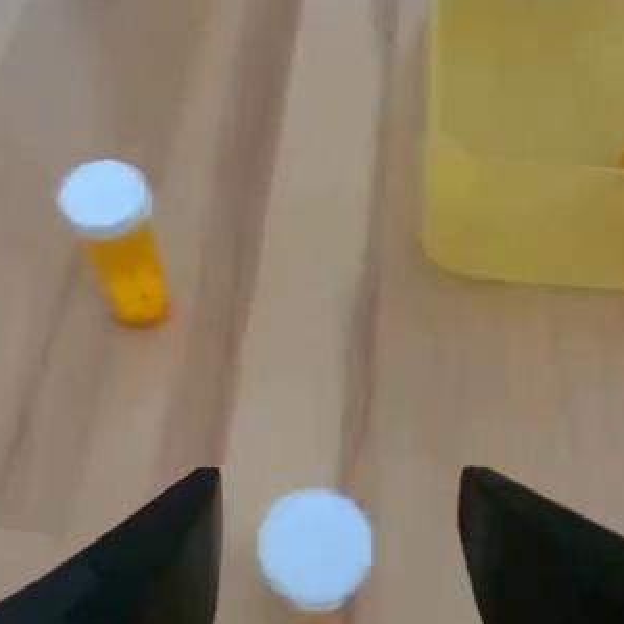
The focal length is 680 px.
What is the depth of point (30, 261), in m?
0.265
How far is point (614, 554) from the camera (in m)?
0.073
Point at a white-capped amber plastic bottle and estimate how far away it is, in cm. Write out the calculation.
Position in the image: (318, 554)
Edge pixels: (315, 489), (315, 614)
Size in the image = 614 - 489 = 125 px
Actual size: about 2.8 cm
Distance = focal length * actual size / size in the image = 680 * 2.8 / 125 = 15.2 cm
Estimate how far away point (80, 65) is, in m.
0.316
